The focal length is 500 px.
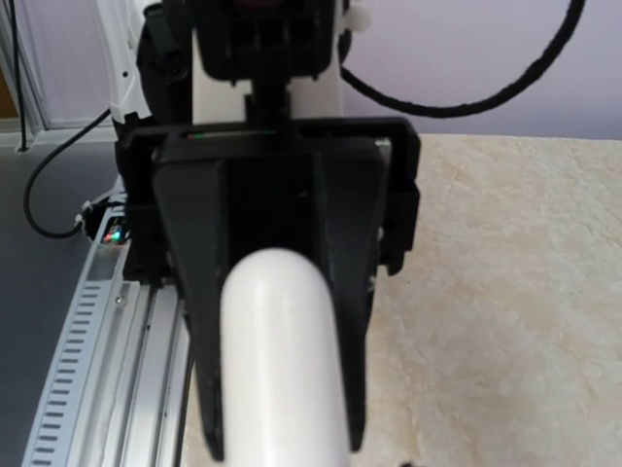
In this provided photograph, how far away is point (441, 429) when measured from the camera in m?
0.384

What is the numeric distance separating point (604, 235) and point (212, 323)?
0.580 meters

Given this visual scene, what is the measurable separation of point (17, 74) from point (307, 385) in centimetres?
68.6

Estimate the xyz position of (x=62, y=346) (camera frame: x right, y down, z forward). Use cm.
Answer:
(-22.9, 10.6, 43.2)

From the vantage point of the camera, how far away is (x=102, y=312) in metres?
0.462

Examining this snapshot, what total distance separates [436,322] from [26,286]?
42.3 centimetres

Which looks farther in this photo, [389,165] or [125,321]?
[125,321]

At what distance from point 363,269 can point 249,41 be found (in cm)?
6.3

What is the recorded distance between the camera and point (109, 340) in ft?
1.442

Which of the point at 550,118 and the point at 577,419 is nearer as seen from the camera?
the point at 577,419

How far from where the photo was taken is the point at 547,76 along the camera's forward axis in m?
0.690

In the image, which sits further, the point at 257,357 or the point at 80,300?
the point at 80,300

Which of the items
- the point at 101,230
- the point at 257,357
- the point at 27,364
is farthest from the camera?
the point at 101,230

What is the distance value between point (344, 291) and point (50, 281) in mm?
468

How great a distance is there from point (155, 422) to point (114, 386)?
54mm

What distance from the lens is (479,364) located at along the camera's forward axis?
0.427 m

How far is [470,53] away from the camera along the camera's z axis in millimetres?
663

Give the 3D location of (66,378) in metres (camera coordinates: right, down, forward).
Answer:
(-0.214, 0.130, 0.409)

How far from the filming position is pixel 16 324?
449 mm

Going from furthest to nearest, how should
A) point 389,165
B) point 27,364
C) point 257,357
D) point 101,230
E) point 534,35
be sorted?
point 534,35 > point 101,230 > point 27,364 > point 389,165 > point 257,357

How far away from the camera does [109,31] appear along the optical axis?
381 millimetres

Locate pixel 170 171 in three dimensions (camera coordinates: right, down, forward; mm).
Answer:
(-38, -17, 136)

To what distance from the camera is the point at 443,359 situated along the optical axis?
1.416 feet
